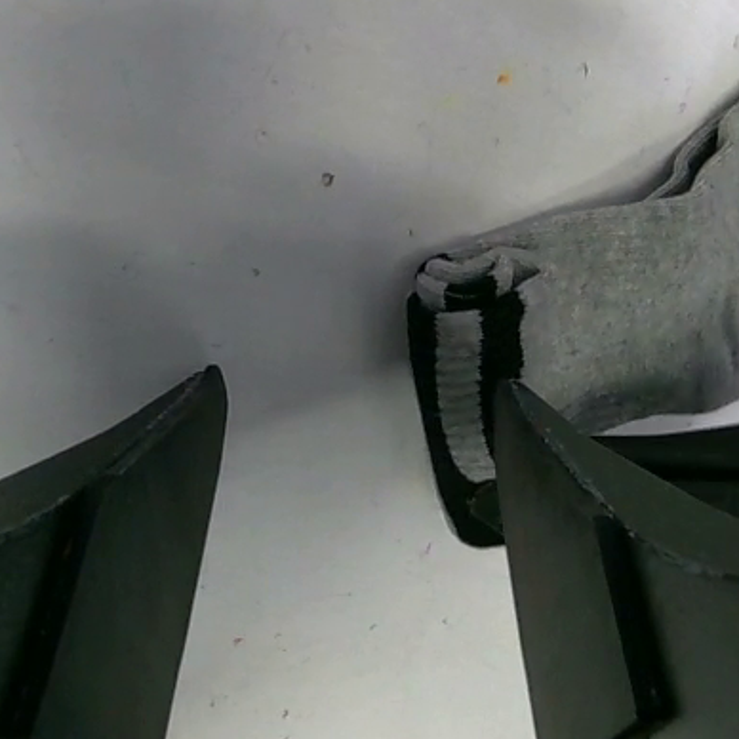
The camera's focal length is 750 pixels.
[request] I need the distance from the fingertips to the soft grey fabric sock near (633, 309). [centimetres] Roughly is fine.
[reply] about 9cm
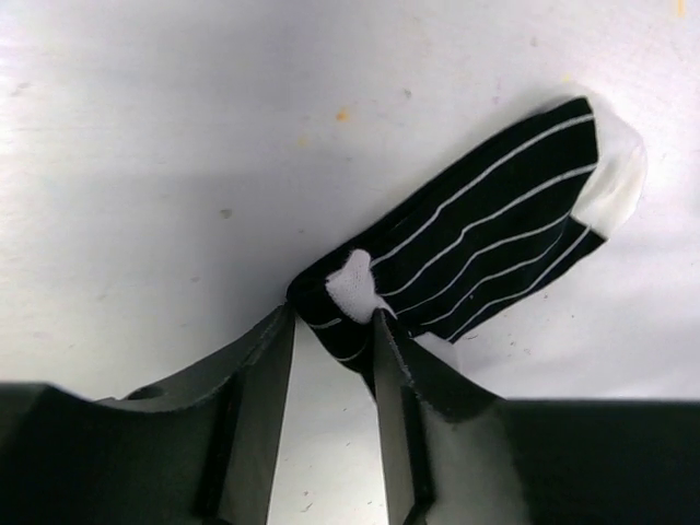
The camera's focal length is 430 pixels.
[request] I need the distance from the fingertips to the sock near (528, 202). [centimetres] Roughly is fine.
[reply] about 9cm
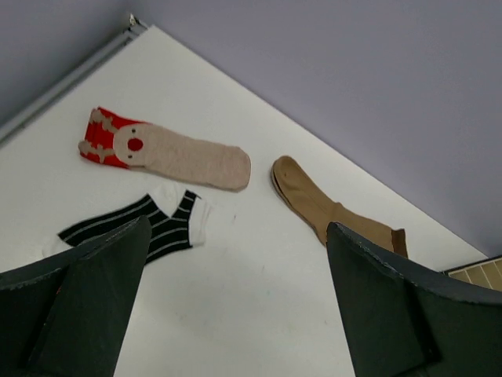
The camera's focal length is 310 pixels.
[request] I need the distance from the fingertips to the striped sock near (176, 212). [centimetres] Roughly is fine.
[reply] about 29cm
